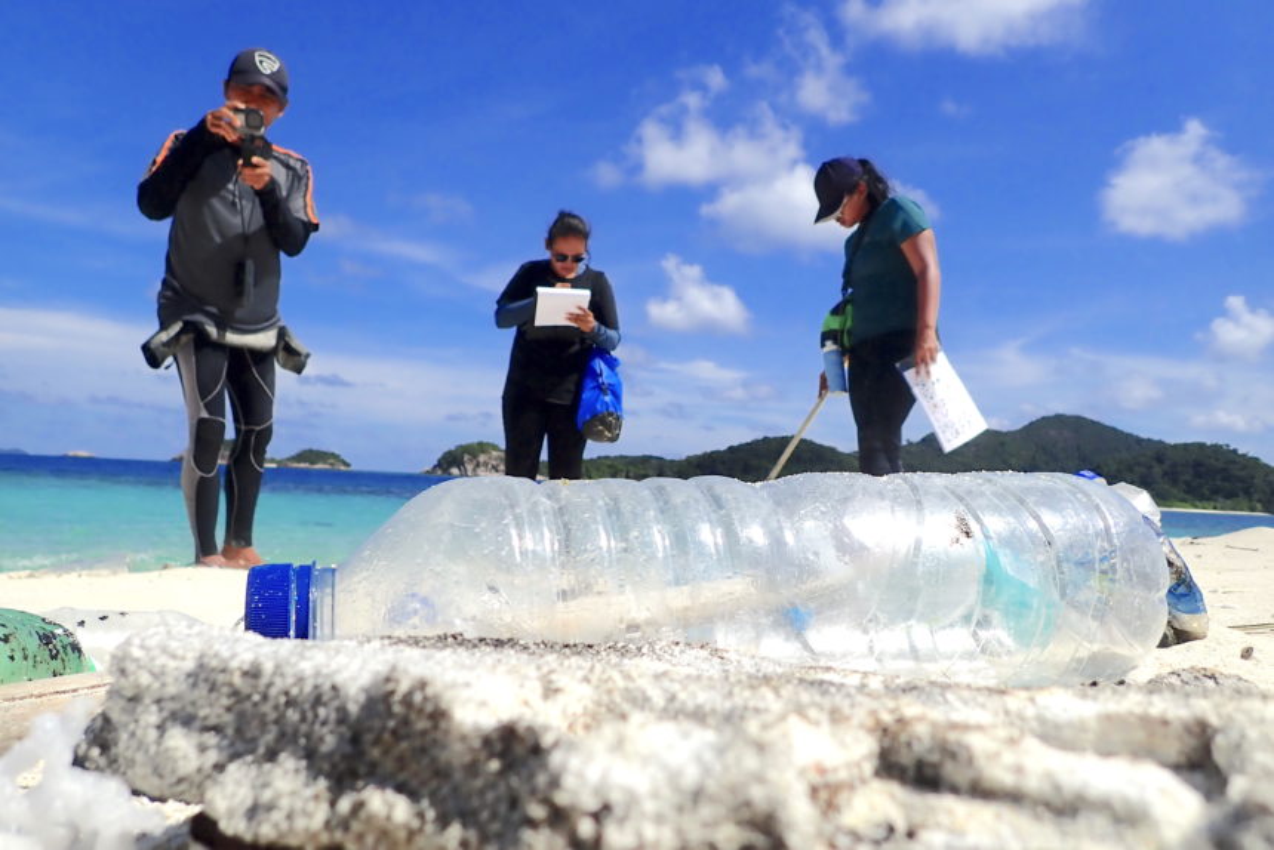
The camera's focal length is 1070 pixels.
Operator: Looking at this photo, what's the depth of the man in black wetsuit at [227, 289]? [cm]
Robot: Estimated at 373.1 cm.
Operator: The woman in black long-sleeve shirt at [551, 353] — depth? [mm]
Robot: Roughly 3763 mm from the viewpoint.
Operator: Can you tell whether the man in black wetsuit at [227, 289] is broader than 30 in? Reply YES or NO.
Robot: NO
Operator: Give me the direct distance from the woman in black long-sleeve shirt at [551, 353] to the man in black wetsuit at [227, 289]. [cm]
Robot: Close to 114.9 cm.
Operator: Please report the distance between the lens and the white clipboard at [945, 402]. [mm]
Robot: That's 3290 mm.
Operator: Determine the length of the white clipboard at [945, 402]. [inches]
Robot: Probably 12.3 in.
